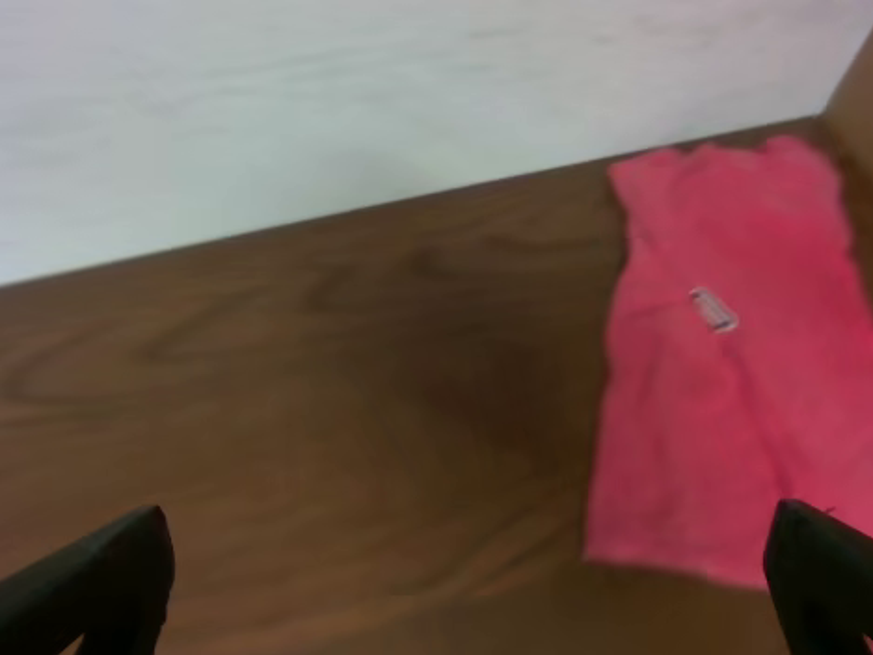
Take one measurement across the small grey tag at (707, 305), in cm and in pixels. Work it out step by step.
Physical size ≈ 4.4 cm
Edges: (692, 290), (730, 328)
Size in pixels = √((730 − 692)² + (328 − 290)²) = 54 px
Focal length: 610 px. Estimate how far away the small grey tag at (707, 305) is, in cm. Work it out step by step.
Distance from the camera = focal length × physical size ÷ size in pixels = 610 × 4.4 ÷ 54 = 49.7 cm
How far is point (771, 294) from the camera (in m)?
0.51
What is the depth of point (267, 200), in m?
0.51
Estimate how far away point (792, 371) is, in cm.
47.0
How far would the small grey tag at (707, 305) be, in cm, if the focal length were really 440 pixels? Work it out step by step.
Distance from the camera = focal length × physical size ÷ size in pixels = 440 × 4.4 ÷ 54 = 35.9 cm
